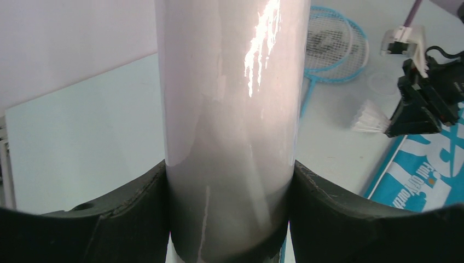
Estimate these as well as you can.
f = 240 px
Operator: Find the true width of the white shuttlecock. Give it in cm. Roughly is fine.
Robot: It measures about 6 centimetres.
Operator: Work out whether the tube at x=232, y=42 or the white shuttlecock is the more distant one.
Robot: The white shuttlecock is further.
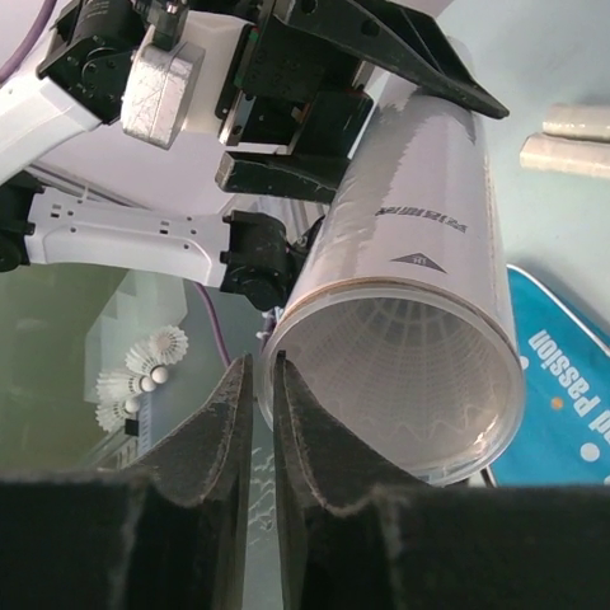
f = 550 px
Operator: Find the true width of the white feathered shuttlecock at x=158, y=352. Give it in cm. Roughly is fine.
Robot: It measures about 7 centimetres.
